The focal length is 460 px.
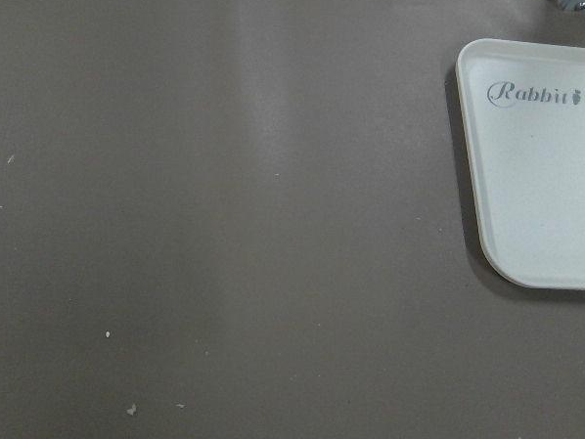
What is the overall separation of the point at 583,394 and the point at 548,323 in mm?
49

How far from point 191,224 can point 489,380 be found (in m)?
0.226

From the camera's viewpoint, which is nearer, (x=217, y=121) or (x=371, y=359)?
(x=371, y=359)

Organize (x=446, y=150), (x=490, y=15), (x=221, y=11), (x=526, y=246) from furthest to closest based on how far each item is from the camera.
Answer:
(x=490, y=15)
(x=221, y=11)
(x=446, y=150)
(x=526, y=246)

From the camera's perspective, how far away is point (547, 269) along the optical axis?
332mm

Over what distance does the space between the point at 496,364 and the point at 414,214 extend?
0.116 meters

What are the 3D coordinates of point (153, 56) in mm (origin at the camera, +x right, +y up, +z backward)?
(-115, 134, -374)

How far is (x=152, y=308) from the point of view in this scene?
0.966 ft

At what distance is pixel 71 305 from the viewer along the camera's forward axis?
290 millimetres

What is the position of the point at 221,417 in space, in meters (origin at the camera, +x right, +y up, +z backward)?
(-0.043, -0.120, -0.273)

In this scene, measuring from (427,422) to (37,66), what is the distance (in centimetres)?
38.6

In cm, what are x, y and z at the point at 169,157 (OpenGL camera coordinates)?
(-9.1, 4.6, -33.9)

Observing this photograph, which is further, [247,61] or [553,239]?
[247,61]

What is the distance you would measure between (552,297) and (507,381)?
0.073 meters

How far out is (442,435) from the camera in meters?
0.282

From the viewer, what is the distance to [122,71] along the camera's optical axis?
1.197 ft

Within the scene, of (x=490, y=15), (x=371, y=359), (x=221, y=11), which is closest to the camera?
(x=371, y=359)

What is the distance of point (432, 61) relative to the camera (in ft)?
1.323

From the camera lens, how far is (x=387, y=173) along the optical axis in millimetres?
352

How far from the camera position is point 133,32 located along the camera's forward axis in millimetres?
382

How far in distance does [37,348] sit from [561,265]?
1.185 ft

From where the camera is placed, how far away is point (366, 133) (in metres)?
0.365

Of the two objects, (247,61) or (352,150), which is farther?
(247,61)
